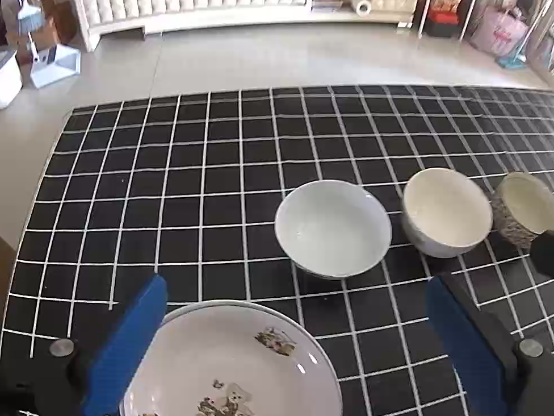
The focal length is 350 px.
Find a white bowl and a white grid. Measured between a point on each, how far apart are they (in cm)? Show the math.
White bowl: at (333, 228), depth ≈ 38.4 cm
White grid: at (233, 159), depth ≈ 46.8 cm
Offset in the image plane ≈ 15.0 cm
Depth offset = 46.8 - 38.4 = 8.4 cm
Straight-line distance = √(offset in the image plane² + depth offset²) = √(15.0² + 8.4²) = 17.2 cm
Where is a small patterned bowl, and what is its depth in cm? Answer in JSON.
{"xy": [526, 209], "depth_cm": 39.9}
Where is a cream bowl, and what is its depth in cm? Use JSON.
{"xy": [447, 212], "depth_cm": 40.9}
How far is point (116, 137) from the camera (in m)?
0.483
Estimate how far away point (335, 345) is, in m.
0.316
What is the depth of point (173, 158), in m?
0.462
